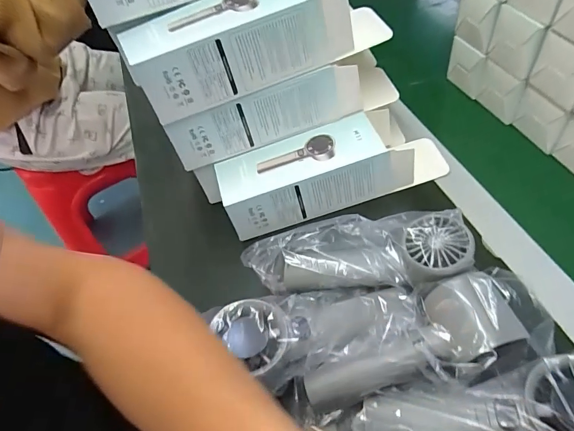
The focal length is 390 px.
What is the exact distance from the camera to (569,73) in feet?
1.14

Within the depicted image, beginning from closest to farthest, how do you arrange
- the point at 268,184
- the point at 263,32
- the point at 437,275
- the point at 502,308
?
the point at 502,308 < the point at 437,275 < the point at 263,32 < the point at 268,184

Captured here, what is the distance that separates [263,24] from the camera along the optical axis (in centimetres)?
32.3

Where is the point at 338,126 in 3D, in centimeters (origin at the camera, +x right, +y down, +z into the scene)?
(5.2, -8.9, 39.3)

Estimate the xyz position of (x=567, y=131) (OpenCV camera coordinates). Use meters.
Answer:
(0.288, -0.087, 0.380)

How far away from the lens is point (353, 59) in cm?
37.4

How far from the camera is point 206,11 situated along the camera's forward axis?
1.084 feet

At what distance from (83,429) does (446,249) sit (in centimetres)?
27.2

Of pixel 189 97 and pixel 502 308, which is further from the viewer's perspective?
pixel 189 97

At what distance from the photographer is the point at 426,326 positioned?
0.28 m

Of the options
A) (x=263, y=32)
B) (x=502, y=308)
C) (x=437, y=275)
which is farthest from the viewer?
(x=263, y=32)

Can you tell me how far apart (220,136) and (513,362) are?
299 millimetres

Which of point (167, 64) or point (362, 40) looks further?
point (362, 40)

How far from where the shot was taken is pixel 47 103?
909 mm

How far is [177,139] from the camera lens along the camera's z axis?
367mm

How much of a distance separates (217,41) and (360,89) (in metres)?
0.15

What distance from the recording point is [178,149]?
376 mm

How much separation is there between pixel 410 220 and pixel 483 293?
3.24 inches

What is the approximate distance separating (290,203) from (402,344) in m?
0.17

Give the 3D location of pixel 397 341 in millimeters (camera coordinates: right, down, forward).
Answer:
(78, 89, 271)

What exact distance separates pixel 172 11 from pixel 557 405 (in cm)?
39.2

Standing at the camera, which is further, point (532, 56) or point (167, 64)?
point (532, 56)

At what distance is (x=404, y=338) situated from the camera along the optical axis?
0.27 m
